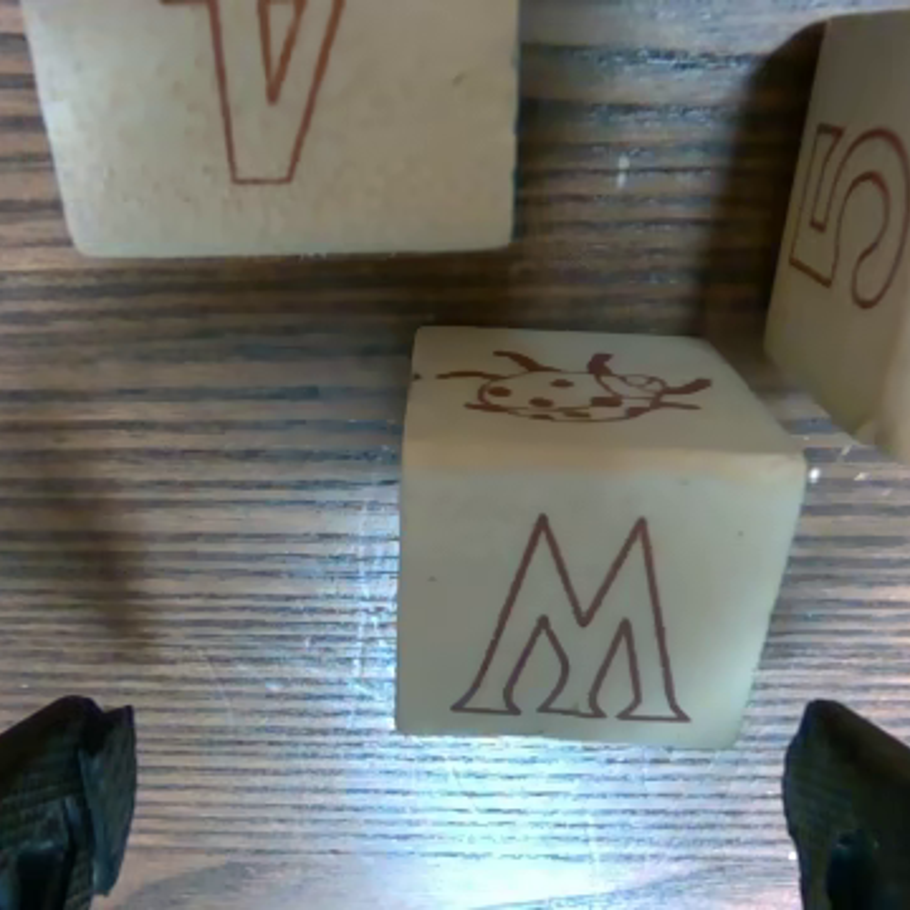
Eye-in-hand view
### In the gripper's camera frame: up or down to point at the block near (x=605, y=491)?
up

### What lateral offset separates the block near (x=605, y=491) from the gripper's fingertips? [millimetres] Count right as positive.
14

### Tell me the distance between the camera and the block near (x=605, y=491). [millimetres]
62

